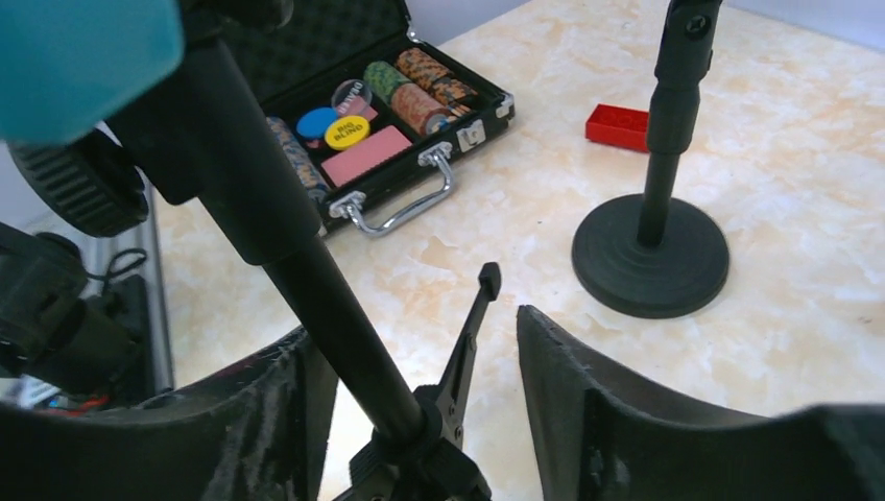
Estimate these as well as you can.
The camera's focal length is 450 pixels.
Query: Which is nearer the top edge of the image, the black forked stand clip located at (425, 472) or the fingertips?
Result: the fingertips
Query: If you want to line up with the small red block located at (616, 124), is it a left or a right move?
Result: right
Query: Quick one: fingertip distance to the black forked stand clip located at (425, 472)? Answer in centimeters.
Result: 4.7
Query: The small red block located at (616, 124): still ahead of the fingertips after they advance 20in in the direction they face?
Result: nope
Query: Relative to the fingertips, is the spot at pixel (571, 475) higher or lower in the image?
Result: lower
